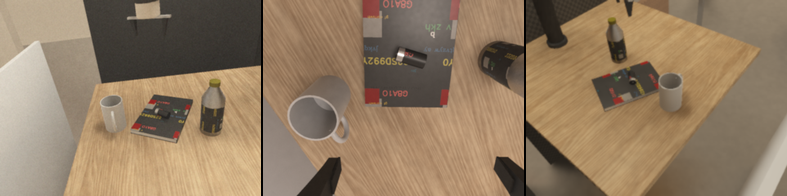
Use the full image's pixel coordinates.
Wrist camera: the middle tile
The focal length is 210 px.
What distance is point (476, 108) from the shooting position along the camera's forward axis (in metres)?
0.437

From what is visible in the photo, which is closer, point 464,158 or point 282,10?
point 282,10

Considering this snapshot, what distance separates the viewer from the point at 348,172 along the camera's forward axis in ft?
1.607

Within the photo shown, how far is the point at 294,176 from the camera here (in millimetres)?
713

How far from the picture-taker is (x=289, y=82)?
1.339 ft

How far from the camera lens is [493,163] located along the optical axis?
0.489 meters

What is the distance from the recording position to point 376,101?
410mm

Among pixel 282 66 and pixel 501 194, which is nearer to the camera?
pixel 282 66

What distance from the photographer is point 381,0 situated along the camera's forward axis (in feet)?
1.130

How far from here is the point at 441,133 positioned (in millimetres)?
457

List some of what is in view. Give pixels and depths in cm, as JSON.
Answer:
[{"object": "mug", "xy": [318, 112], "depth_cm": 40.3}, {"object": "book", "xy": [413, 30], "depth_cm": 36.3}, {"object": "battery", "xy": [411, 57], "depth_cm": 35.4}, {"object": "bottle", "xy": [512, 67], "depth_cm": 29.1}]

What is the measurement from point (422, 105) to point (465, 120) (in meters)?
0.104

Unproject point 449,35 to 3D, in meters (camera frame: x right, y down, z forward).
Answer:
(0.097, -0.108, 0.367)

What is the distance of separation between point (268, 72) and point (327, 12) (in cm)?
16.0

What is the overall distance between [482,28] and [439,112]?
17.7cm

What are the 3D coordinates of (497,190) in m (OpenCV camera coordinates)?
(0.252, 0.225, 0.519)

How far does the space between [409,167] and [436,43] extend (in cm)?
28.3

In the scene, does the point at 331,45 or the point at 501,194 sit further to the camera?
the point at 501,194
